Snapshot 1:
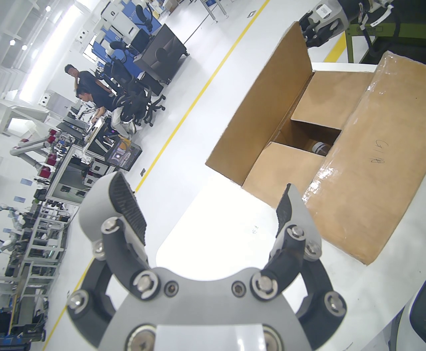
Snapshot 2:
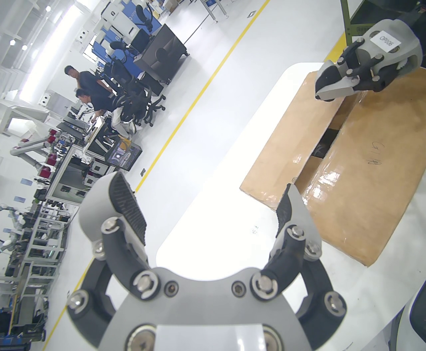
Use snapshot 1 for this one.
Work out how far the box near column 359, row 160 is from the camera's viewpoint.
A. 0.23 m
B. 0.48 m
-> A
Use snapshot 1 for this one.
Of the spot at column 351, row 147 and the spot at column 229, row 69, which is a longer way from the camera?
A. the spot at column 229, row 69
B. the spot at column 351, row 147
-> A
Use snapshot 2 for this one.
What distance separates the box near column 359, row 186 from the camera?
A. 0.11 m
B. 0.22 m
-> B
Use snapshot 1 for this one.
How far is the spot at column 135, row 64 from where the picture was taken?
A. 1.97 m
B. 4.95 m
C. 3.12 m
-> C
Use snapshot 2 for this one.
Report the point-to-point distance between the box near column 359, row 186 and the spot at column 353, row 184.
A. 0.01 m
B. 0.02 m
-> A
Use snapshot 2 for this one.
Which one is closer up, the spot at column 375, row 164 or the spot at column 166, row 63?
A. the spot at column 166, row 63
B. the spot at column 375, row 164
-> B
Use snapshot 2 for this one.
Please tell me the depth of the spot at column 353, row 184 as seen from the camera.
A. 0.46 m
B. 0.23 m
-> B
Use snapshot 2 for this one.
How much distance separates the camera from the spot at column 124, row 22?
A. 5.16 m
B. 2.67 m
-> B
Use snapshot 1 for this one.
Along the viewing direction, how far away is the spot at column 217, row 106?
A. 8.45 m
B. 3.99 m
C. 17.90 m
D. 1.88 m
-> D
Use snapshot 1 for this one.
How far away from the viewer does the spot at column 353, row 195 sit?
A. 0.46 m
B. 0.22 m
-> B
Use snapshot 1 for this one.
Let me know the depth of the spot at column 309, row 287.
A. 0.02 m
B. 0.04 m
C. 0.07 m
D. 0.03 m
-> C
